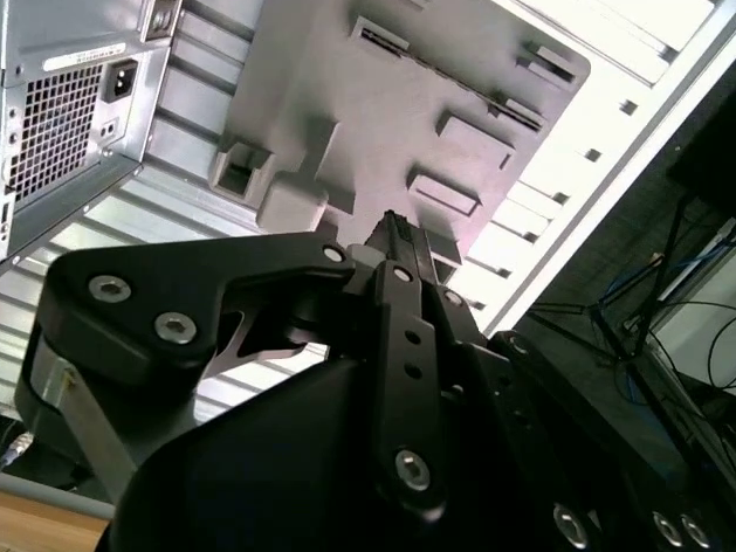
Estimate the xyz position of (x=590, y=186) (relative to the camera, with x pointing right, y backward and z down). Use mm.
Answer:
(177, -367, -71)

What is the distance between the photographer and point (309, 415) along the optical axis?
0.073m

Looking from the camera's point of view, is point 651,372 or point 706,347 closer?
point 651,372

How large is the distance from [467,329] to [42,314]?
87 mm

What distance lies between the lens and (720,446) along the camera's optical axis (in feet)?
3.476

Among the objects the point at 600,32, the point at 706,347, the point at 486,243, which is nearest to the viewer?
the point at 600,32

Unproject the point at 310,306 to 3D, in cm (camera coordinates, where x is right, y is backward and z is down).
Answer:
(-1.4, -11.2, 0.7)

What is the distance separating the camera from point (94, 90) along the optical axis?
27.3 cm

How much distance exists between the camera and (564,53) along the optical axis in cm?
29.8

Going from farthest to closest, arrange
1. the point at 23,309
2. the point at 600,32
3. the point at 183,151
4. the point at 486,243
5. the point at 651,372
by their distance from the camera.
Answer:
the point at 651,372 → the point at 23,309 → the point at 486,243 → the point at 183,151 → the point at 600,32

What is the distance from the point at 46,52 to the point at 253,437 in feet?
0.673

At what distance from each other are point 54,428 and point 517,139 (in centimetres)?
33.2

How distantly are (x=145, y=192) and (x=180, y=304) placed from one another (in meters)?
0.343

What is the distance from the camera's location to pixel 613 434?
97 millimetres

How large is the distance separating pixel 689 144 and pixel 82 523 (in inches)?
60.81

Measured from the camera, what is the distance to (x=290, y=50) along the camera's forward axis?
31.4 centimetres

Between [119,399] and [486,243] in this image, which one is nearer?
[119,399]

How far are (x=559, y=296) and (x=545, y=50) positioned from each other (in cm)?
121.4

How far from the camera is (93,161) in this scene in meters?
0.309

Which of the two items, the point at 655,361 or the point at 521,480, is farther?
the point at 655,361

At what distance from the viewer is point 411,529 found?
0.059m

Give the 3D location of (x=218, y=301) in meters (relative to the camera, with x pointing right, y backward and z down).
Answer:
(-0.027, -0.084, 0.005)

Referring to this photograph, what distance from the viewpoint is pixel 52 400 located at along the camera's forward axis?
3.11 inches
